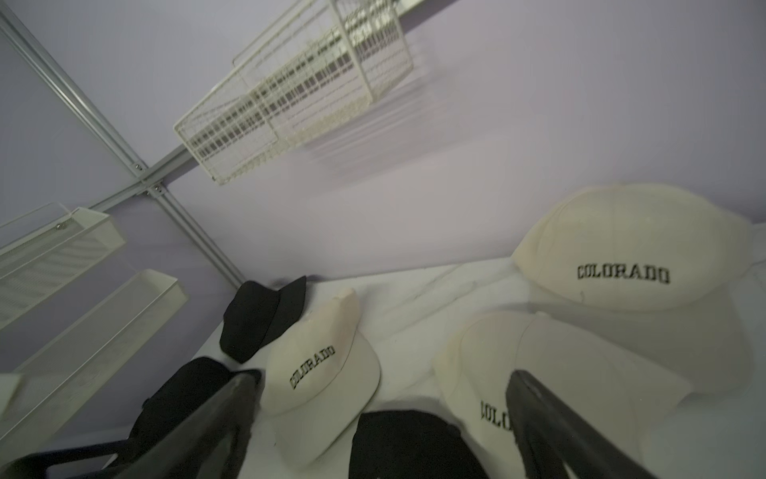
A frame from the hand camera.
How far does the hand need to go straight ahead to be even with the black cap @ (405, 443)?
9.7 cm more.

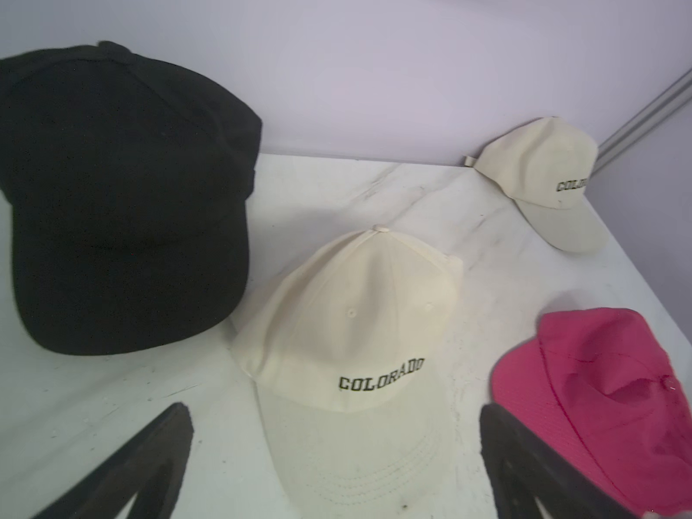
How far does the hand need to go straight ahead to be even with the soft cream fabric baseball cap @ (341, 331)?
11.3 cm more.

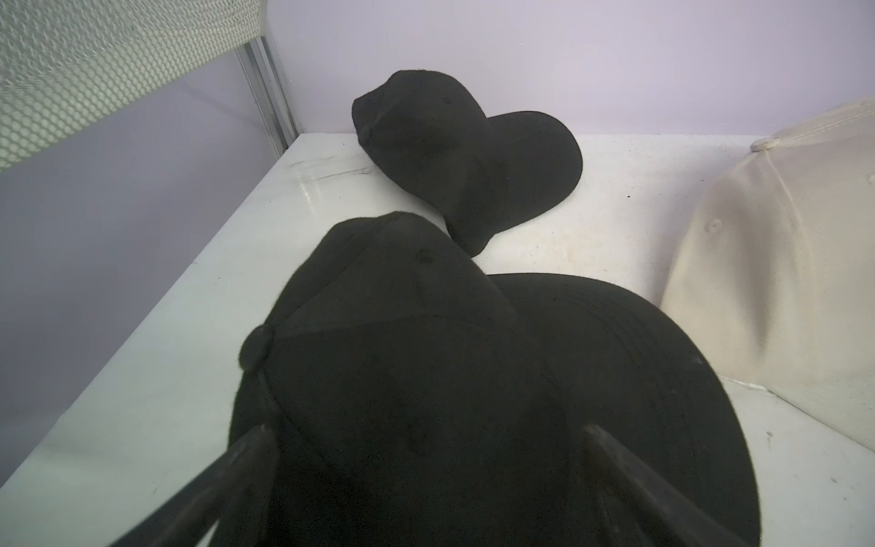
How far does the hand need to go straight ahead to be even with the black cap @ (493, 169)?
18.8 cm more.

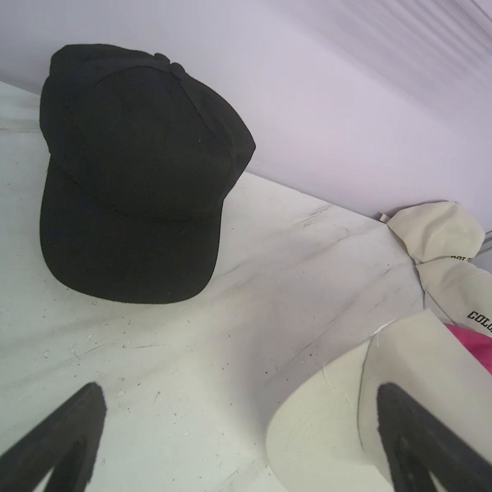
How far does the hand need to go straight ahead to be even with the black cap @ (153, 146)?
19.0 cm more.

